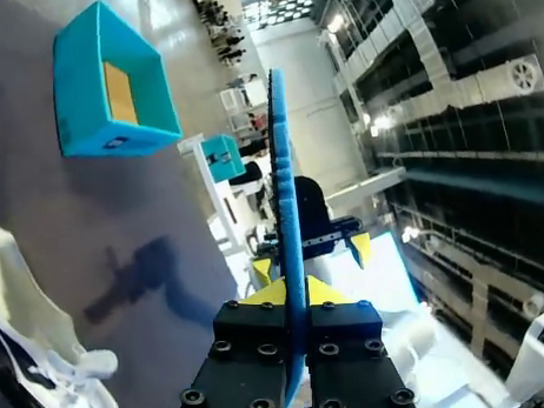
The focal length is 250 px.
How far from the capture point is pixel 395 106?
22.091 feet

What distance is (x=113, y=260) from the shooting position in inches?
16.68

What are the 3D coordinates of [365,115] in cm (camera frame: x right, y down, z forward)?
(335.7, -318.7, 815.6)

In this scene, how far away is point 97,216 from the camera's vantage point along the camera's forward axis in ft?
1.362

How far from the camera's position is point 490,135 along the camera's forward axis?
3911mm

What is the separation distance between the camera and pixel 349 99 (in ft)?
26.857

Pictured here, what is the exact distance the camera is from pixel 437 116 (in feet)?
17.771

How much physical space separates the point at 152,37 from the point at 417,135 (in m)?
7.253

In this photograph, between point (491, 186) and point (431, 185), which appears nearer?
point (491, 186)

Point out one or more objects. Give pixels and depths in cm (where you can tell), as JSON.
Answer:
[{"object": "sneaker", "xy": [20, 328]}, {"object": "insole", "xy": [284, 188]}, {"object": "teal cardboard shoebox", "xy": [115, 141], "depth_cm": 43.8}]

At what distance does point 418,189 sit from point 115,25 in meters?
8.303

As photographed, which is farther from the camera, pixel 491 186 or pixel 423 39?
pixel 423 39

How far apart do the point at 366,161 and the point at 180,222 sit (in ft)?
28.277

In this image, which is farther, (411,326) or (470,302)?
(470,302)

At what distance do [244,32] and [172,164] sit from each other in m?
9.191

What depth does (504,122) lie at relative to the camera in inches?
133.32

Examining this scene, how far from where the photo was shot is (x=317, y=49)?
26.378ft

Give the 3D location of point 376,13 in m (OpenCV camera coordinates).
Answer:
(3.062, -5.869, 5.500)
